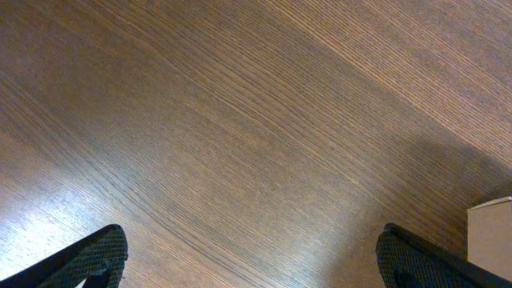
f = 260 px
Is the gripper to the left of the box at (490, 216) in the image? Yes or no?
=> Yes.
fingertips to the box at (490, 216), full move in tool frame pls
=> Right by 8.7 inches, down by 3.8 inches, forward by 4.7 inches.
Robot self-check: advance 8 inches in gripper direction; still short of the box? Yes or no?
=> No.
